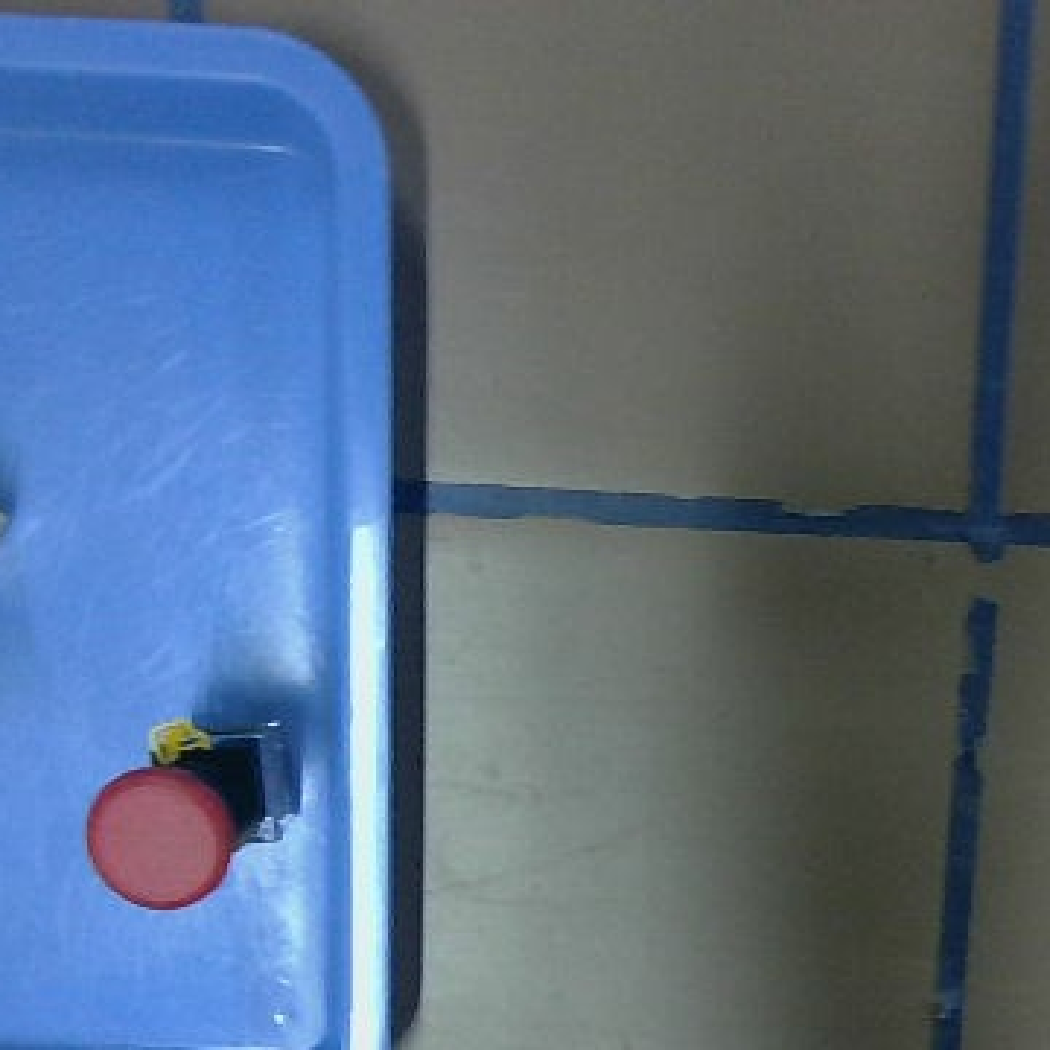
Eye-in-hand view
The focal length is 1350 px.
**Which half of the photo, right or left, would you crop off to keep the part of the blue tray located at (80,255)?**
Right.

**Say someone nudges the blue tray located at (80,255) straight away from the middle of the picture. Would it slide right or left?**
Left.

